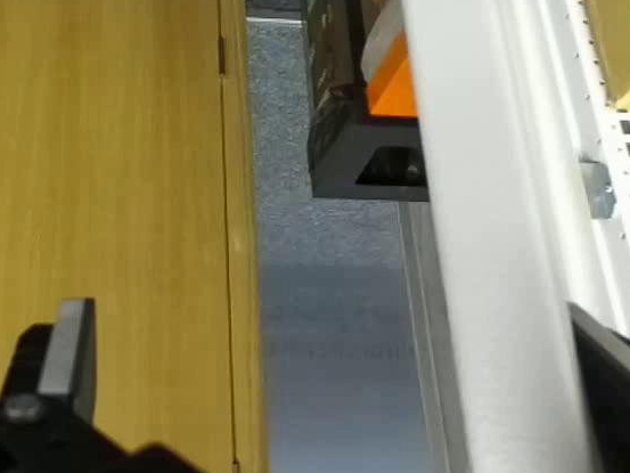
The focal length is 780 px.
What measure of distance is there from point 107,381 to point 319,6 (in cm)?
82.6

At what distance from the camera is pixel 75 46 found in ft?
5.669

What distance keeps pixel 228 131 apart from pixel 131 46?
31.2 centimetres

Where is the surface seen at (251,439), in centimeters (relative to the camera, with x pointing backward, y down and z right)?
(-147.4, 38.2, -12.2)

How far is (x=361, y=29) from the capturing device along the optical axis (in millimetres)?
1330

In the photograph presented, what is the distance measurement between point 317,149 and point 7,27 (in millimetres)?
825

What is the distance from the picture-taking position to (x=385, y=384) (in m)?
2.235

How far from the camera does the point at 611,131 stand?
77.5cm

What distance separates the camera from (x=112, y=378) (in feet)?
4.782

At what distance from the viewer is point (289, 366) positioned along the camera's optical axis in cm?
219.4

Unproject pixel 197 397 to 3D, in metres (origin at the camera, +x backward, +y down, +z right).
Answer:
(-1.487, 0.310, -0.225)

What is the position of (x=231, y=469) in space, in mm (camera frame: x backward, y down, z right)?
(-1453, 433, -156)

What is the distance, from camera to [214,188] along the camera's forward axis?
167.5 cm

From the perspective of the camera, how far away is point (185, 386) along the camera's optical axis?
4.883 feet

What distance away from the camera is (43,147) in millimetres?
1608
